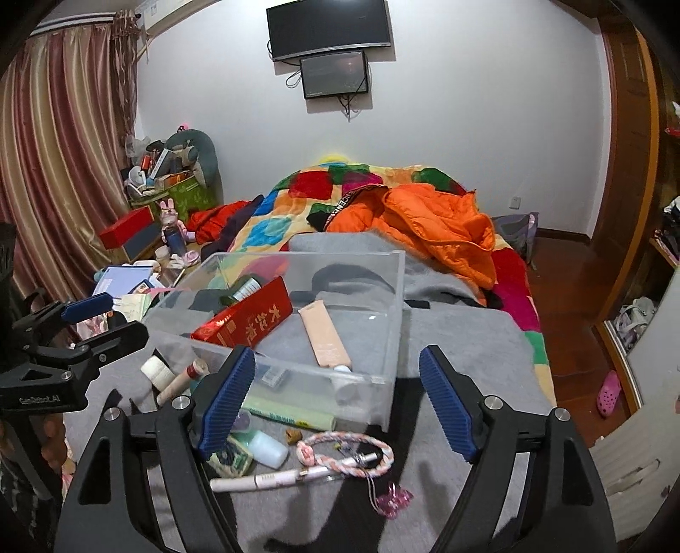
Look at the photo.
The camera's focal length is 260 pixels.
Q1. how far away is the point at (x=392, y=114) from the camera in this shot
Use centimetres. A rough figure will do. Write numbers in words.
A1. one hundred thirty-six centimetres

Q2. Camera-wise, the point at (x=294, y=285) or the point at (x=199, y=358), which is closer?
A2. the point at (x=199, y=358)

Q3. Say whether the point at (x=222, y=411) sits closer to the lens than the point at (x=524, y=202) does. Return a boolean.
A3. true

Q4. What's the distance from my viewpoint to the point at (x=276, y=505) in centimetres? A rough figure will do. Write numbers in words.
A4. fourteen centimetres

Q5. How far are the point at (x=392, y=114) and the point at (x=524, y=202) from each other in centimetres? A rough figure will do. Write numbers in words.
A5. one hundred fifteen centimetres

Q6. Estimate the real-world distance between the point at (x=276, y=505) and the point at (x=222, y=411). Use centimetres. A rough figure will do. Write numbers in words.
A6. thirteen centimetres

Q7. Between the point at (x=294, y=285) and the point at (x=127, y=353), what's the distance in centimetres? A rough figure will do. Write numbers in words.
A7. twenty-three centimetres

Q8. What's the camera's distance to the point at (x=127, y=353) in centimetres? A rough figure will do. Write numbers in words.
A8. twelve centimetres

